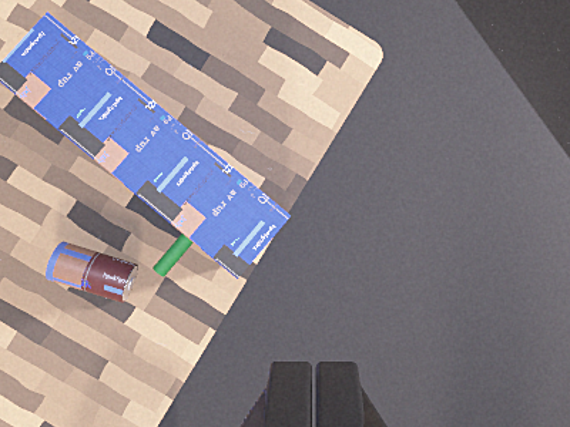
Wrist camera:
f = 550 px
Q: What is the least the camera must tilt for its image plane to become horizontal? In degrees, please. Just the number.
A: 1
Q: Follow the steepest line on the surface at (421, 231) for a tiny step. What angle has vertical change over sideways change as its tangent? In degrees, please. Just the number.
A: 0
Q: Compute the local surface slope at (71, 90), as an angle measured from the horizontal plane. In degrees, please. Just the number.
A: 0
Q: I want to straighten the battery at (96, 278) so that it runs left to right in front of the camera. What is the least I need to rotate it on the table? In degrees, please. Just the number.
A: 18
